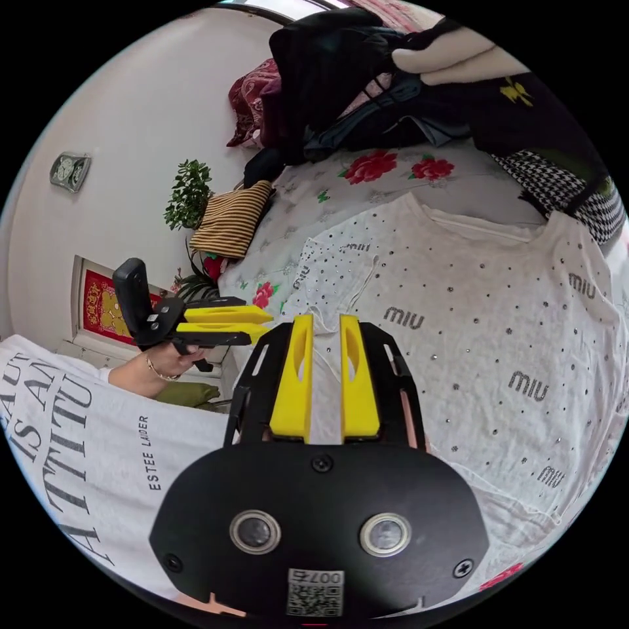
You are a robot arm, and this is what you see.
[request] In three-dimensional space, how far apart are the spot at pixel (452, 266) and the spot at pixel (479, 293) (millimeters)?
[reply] 40 millimeters.
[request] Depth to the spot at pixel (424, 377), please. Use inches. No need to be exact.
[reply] 6 inches.
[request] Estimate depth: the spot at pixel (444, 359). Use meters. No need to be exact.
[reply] 0.14 meters.
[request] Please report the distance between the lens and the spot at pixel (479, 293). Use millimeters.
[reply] 130 millimeters.
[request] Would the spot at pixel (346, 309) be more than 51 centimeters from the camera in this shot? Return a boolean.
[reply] False
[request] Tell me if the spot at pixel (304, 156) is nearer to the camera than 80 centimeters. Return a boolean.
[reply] True
